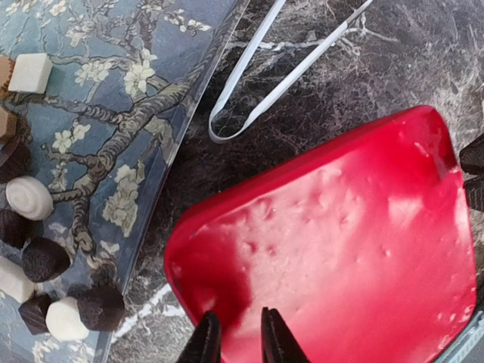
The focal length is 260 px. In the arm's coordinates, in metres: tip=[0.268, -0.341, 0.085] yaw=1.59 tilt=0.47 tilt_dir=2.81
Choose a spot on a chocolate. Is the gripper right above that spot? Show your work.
Chocolate: at (45, 261)
Spot straight below the gripper: (237, 308)
Gap right in the picture ≈ -0.115 m
Gap up in the picture ≈ 0.007 m
Picture right, in the arm's axes = (cos(yaw), sin(yaw)) = (cos(1.59), sin(1.59)) = (-0.019, 1.000)
Picture up, in the arm's axes = (-sin(yaw), cos(yaw)) = (-1.000, -0.019)
Move = gap right · picture right + gap up · picture up = -0.115 · (-0.019, 1.000) + 0.007 · (-1.000, -0.019) = (-0.005, -0.115) m
Target = tip + move = (0.268, -0.341) + (-0.005, -0.115) = (0.263, -0.456) m
Length of the move = √((-0.005)² + (-0.115)²) = 0.115 m
Lined up (within 0.02 m)? 0.115 ≥ 0.02, so no
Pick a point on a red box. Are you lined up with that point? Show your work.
Red box: at (340, 242)
Spot straight below the gripper: (237, 308)
Gap right in the picture ≈ 0.050 m
Gap up in the picture ≈ 0.026 m
Picture right, in the arm's axes = (cos(yaw), sin(yaw)) = (cos(1.59), sin(1.59)) = (-0.019, 1.000)
Picture up, in the arm's axes = (-sin(yaw), cos(yaw)) = (-1.000, -0.019)
Move = gap right · picture right + gap up · picture up = 0.050 · (-0.019, 1.000) + 0.026 · (-1.000, -0.019) = (-0.027, 0.050) m
Target = tip + move = (0.268, -0.341) + (-0.027, 0.050) = (0.241, -0.291) m
Length of the move = √((-0.027)² + 0.050²) = 0.057 m
Lined up (within 0.02 m)? 0.057 ≥ 0.02, so no
